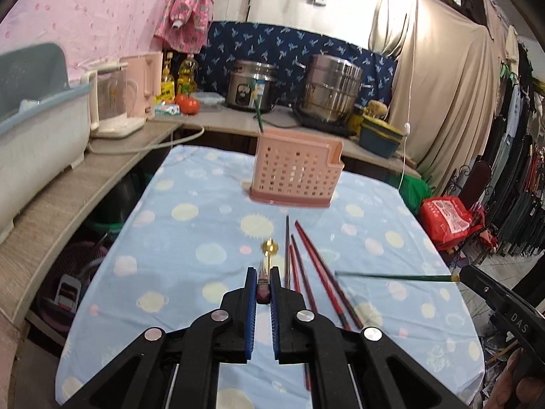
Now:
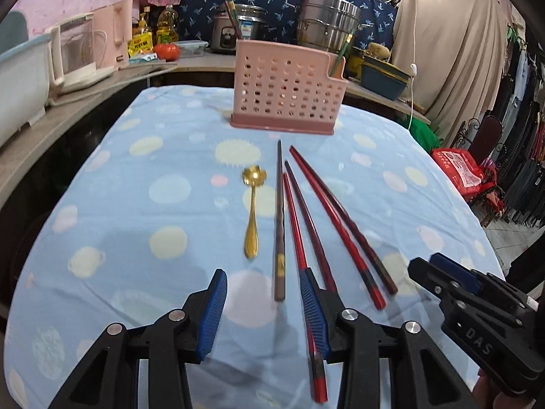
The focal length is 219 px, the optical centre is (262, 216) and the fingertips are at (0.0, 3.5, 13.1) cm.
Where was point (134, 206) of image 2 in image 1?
[185, 263]
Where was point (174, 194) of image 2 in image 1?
[215, 257]
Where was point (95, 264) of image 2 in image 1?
[161, 304]
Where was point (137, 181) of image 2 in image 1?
[184, 243]
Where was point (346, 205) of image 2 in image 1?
[333, 268]
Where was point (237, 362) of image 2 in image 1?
[263, 365]
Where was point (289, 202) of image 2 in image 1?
[293, 267]
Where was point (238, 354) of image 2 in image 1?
[263, 360]
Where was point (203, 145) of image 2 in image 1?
[230, 217]
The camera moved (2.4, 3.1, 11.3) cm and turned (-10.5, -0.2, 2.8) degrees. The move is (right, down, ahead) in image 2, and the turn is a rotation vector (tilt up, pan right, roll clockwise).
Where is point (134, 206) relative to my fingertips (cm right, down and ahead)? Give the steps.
In image 1: (185, 263)
Lens distortion: too large to triangulate
Depth ≈ 20.0 cm
Right of the camera ≈ -13.5 cm
Down from the camera ≈ -1.0 cm
Offset = (right, down, depth) - fingertips = (-13.5, -1.0, 20.0) - (0.0, 3.5, 13.1) = (-13.5, -4.5, 6.9) cm
Between the fingers? no
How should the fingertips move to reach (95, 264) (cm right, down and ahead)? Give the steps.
In image 1: (161, 304)
Lens distortion: too large to triangulate
Depth ≈ 15.1 cm
Right of the camera ≈ -15.1 cm
Down from the camera ≈ 4.4 cm
Offset = (right, down, depth) - fingertips = (-15.1, 4.4, 15.1) - (0.0, 3.5, 13.1) = (-15.1, 0.9, 2.0) cm
Between the fingers? no
